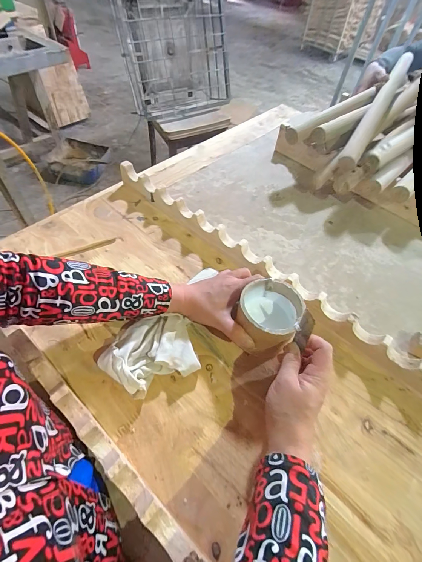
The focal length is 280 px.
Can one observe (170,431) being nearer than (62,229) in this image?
Yes

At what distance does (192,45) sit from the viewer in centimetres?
178.1

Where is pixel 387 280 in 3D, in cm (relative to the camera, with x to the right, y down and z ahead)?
(33.5, -0.1, 54.2)

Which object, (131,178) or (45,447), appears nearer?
(45,447)

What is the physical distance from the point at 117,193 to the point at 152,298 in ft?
1.07

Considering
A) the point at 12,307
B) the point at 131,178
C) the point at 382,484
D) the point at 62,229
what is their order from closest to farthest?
the point at 12,307, the point at 382,484, the point at 62,229, the point at 131,178

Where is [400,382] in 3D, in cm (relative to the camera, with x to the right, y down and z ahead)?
(26.4, 14.1, 40.1)

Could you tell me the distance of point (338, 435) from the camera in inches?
14.08

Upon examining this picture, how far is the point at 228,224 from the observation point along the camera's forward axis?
59.8 centimetres

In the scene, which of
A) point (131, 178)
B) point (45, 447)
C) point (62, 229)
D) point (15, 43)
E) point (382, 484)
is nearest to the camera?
point (45, 447)

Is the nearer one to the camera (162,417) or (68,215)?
(162,417)

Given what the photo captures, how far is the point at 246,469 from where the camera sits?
1.085 feet

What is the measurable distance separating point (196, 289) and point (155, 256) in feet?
0.46

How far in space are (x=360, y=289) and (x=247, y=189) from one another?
336 mm

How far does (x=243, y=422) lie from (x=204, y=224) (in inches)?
12.83

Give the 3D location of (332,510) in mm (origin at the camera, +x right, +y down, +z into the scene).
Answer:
(132, 249, 315)

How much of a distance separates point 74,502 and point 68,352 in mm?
196

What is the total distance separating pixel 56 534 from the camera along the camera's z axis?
7.43 inches

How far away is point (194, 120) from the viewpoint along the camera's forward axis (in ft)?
6.06

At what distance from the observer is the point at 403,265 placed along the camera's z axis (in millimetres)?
568

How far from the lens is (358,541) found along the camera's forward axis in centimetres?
30.0

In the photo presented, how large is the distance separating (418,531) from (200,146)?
88.6 centimetres

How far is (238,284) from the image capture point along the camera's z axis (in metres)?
0.41
